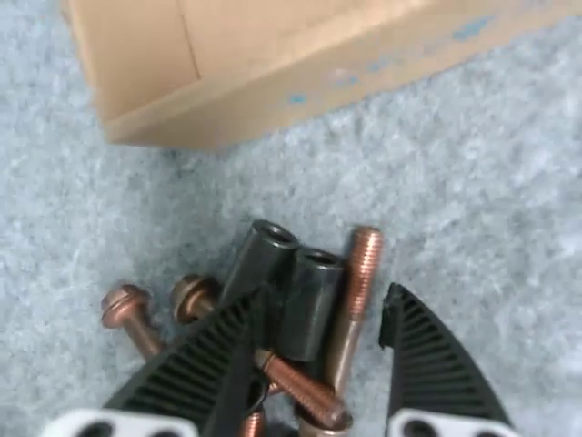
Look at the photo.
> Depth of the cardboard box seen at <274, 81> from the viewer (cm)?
Roughly 9.6 cm from the viewpoint.
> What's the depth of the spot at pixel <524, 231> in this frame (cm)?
That's 11.6 cm.
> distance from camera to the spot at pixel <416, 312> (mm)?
It's roughly 109 mm from the lens.
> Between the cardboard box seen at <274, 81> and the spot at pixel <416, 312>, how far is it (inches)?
Approximately 2.7 in.
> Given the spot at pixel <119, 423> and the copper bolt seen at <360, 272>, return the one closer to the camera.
The spot at pixel <119, 423> is closer.
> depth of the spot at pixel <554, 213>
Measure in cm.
Looks like 11.3 cm.
